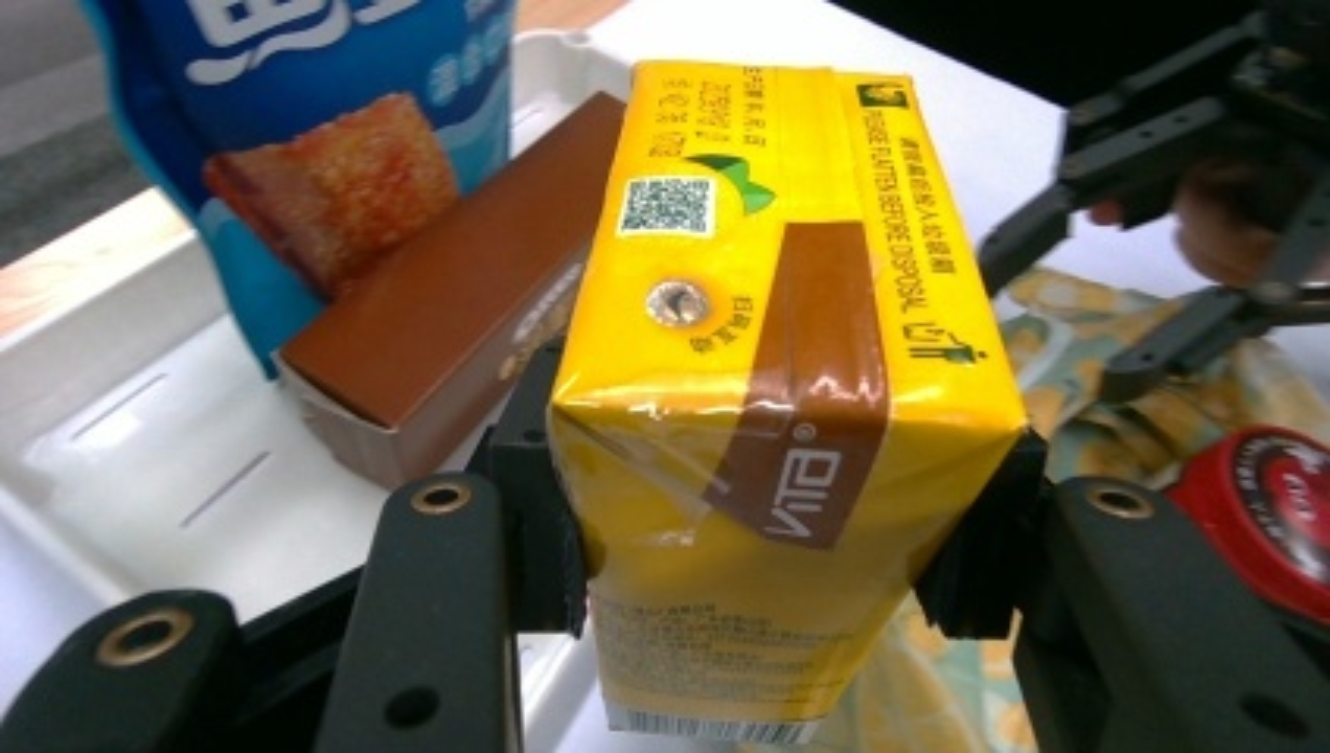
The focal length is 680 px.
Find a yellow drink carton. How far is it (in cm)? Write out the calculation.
Pixel: (776, 362)
Edges: (557, 392), (1024, 418)
Apparent size = √((1024 − 557)² + (418 − 392)²) = 468 px
Real size ≈ 4.2 cm
Depth = focal length × real size / apparent size = 680 × 4.2 / 468 = 6.1 cm
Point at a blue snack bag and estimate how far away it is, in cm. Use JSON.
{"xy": [296, 108], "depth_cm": 18.8}
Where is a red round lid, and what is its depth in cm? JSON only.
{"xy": [1271, 503], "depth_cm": 21.8}
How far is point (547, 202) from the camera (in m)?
0.265
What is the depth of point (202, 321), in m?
0.269
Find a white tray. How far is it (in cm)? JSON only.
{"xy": [142, 425], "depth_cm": 24.5}
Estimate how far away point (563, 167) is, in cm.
27.6
